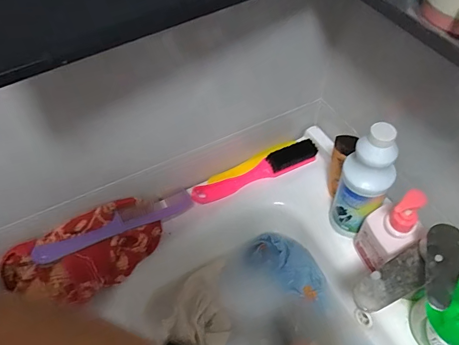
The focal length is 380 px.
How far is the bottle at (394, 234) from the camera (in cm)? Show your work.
Edges: (355, 249), (427, 198)
Physical size across the line of sight ≈ 11.1 cm
Apparent size = √((427 − 355)² + (249 − 198)²) = 88 px
Distance = focal length × physical size ÷ apparent size = 380 × 11.1 ÷ 88 = 47.9 cm
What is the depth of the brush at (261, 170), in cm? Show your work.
Edges: (191, 197), (315, 144)
Physical size across the line of sight ≈ 22.0 cm
Apparent size = √((315 − 191)² + (197 − 144)²) = 135 px
Distance = focal length × physical size ÷ apparent size = 380 × 22.0 ÷ 135 = 61.9 cm
